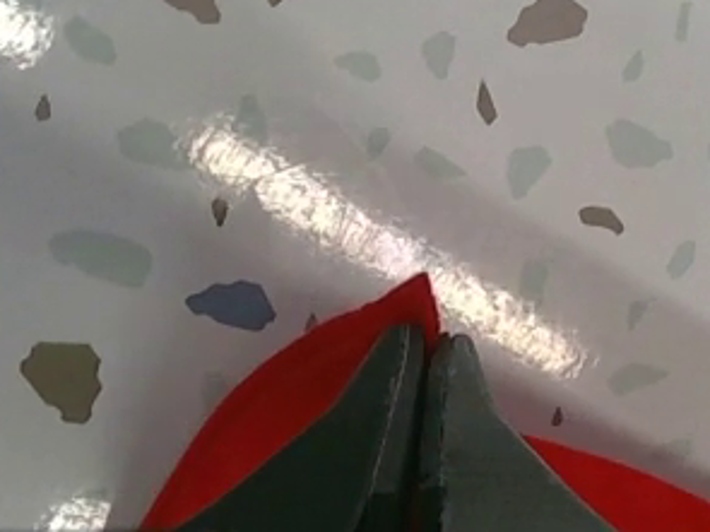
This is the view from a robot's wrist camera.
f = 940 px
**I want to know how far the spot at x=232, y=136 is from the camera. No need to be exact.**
214 millimeters

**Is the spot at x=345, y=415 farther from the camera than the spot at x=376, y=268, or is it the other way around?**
The spot at x=376, y=268

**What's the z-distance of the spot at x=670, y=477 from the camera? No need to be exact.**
262 millimeters

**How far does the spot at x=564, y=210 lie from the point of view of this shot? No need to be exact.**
239 millimeters

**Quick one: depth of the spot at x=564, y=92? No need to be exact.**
233 millimeters

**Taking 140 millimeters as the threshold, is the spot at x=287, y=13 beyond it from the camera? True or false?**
True

